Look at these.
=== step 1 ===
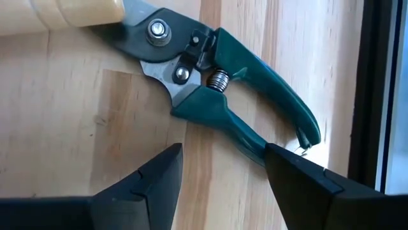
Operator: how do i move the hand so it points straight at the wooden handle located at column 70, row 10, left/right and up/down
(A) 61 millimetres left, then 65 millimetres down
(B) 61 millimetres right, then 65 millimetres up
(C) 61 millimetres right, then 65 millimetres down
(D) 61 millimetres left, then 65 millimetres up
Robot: (D) 61 millimetres left, then 65 millimetres up
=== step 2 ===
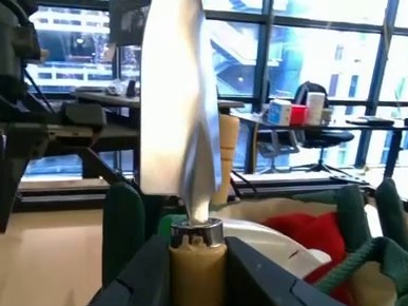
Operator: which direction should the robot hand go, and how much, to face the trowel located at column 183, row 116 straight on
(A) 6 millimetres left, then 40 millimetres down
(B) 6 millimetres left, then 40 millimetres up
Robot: (B) 6 millimetres left, then 40 millimetres up
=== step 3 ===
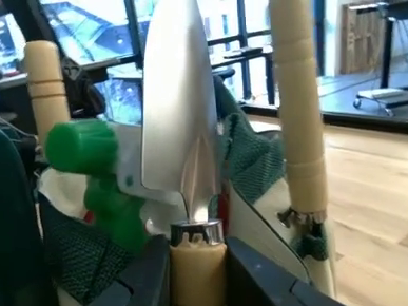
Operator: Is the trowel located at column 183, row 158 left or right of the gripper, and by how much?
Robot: 6 millimetres left
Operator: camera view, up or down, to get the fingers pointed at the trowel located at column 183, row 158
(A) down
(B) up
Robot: (B) up
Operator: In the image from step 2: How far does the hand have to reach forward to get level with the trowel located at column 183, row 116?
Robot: 6 millimetres
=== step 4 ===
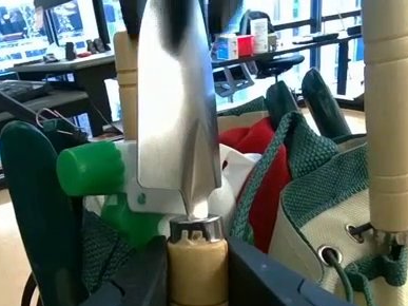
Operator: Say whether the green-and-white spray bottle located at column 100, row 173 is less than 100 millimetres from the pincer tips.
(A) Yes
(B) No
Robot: (A) Yes
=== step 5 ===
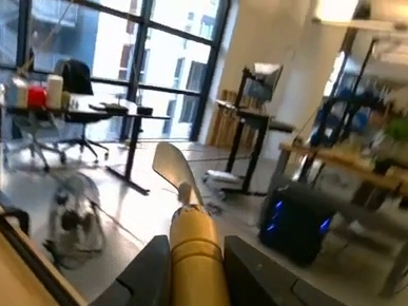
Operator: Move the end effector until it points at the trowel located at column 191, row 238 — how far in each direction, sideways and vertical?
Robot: 4 millimetres left, then 8 millimetres up
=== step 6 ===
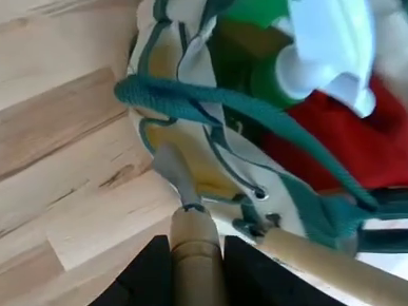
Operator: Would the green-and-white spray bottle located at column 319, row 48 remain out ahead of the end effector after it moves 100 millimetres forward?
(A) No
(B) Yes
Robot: (A) No
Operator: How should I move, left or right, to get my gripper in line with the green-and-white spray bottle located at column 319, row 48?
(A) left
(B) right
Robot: (B) right
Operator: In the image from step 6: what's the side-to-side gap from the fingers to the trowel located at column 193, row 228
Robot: 3 millimetres left
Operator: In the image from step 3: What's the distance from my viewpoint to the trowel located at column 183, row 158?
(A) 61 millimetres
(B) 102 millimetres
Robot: (B) 102 millimetres
